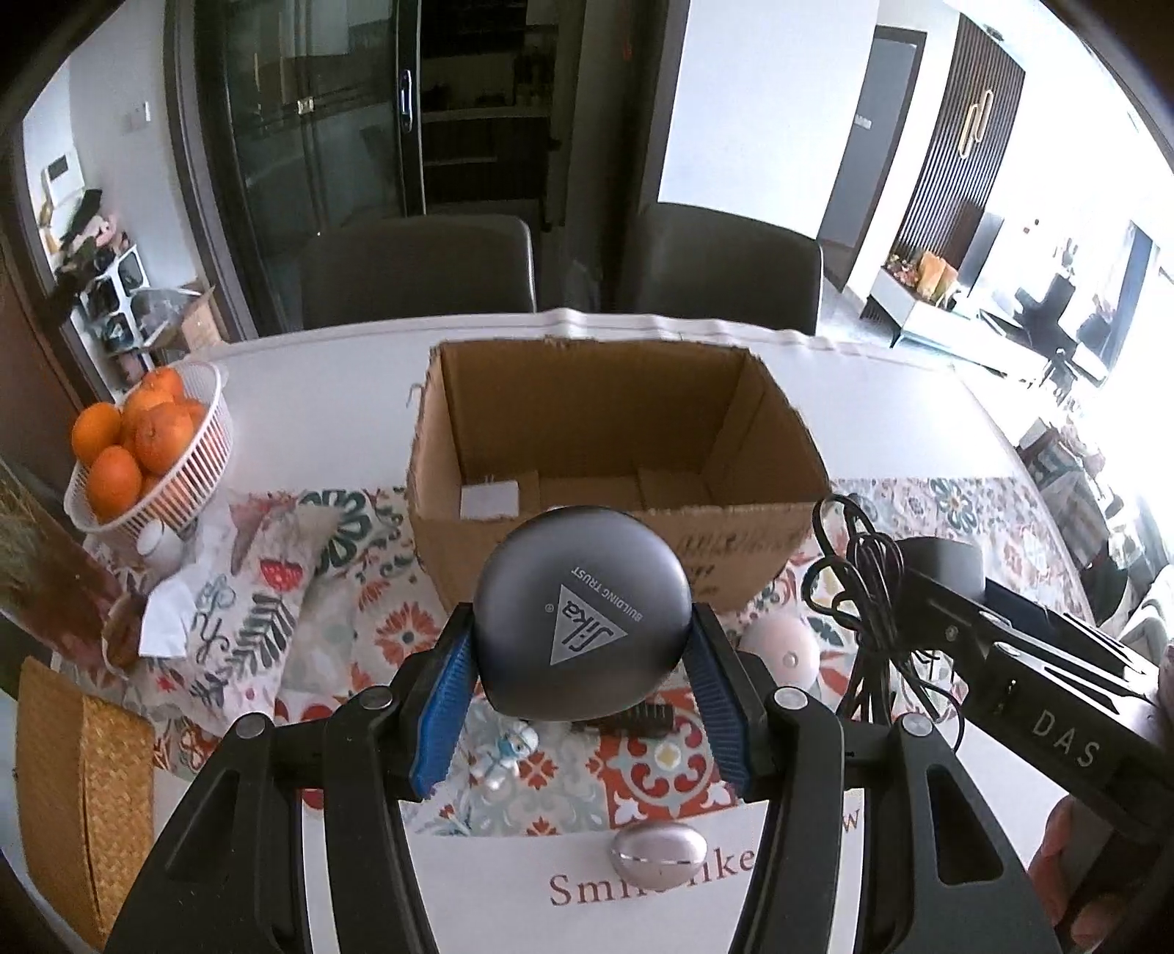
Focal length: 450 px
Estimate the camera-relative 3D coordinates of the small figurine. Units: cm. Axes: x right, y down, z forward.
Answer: -4.8, 16.7, 25.6
